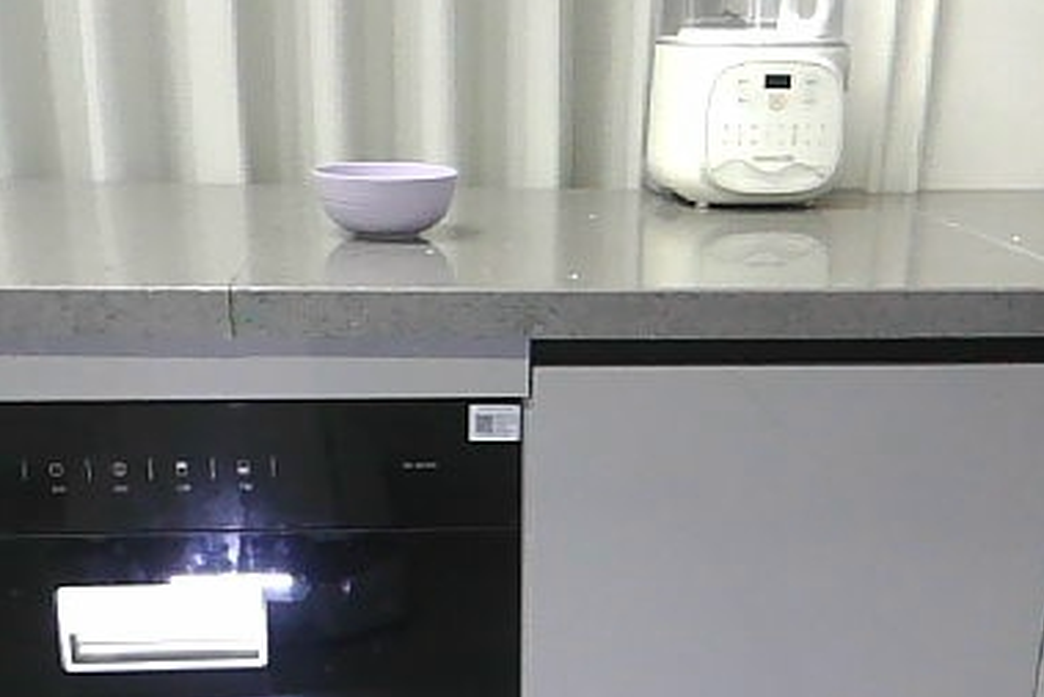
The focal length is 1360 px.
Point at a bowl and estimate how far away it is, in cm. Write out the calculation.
Location: (381, 199)
Opposite edges: (320, 201), (450, 201)
Span in pixels = 450 − 320 = 130 px
Physical span ≈ 11.5 cm
Depth = focal length × physical span ÷ span in pixels = 1360 × 11.5 ÷ 130 = 120.3 cm
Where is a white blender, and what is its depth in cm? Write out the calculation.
Location: (742, 15)
Opposite edges: (654, 64), (847, 64)
Span in pixels = 847 − 654 = 193 px
Physical span ≈ 20.5 cm
Depth = focal length × physical span ÷ span in pixels = 1360 × 20.5 ÷ 193 = 144.5 cm
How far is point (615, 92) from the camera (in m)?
1.578
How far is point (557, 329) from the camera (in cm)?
103.7
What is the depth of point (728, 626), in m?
1.164
